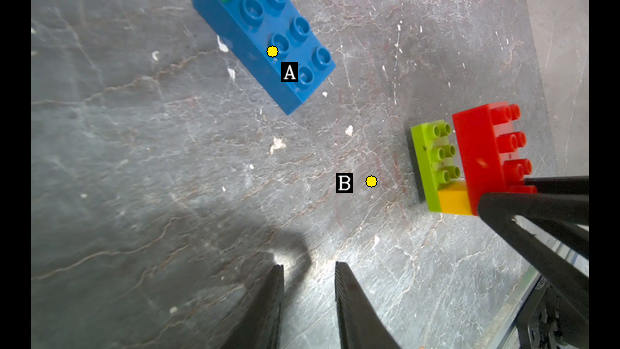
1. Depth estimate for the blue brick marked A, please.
8.6 cm
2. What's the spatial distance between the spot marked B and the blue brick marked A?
9.6 cm
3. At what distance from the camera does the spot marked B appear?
13.5 cm
